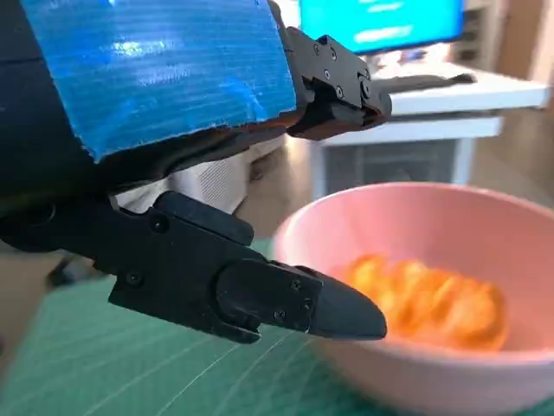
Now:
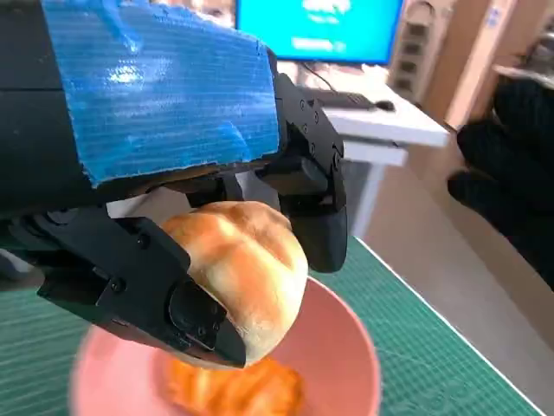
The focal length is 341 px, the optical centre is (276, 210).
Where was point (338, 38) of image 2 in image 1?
[402, 23]
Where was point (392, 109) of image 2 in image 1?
[472, 80]
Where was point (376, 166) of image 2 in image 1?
[464, 142]
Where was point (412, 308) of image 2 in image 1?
out of view
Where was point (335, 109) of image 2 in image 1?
[410, 92]
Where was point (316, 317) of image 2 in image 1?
[488, 226]
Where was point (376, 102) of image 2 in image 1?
[451, 78]
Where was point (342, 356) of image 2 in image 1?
[536, 253]
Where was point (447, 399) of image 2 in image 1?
out of view
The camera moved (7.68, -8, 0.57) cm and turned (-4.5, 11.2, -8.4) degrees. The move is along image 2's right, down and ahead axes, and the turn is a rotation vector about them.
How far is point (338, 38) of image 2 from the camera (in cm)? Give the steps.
Same point in image 1: (402, 23)
Lens distortion: small
Corrected for the turn = (402, 23) rotated by (4.5, -11.2, 8.4) degrees = (361, 15)
Parallax in x = 361 − 338 = 23 px
Pixels from centre = 361 − 276 = 85 px
Depth = (focal length × move right − pixels from centre × move ahead) ÷ parallax = (341 × 7.68 − 85 × 0.57) ÷ 23 = (2618.88 − 48.45) ÷ 23 = 2570.43 ÷ 23 = 111.8 cm
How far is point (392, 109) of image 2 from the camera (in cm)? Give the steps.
Same point in image 1: (472, 80)
Lens distortion: small
Corrected for the turn = (472, 80) rotated by (4.5, -11.2, 8.4) degrees = (413, 86)
Parallax in y = 86 − 109 = -23 px
Pixels from centre = 86 − 210 = -124 px
Depth = (focal length × move down − pixels from centre × move ahead) ÷ parallax = (341 × (-8) − (-124) × 0.57) ÷ (-23) = (-2728 − (-70.68)) ÷ (-23) = -2657.32 ÷ (-23) = 115.5 cm
